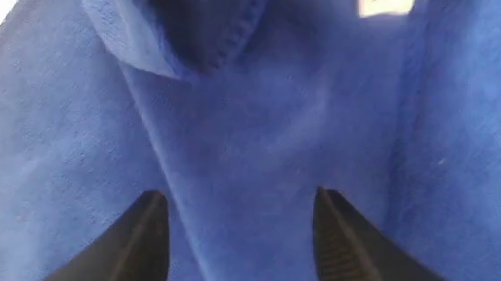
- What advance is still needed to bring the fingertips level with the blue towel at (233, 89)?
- 5.5 cm.
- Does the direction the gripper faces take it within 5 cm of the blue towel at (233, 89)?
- Yep.
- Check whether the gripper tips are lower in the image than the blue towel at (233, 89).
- Yep.
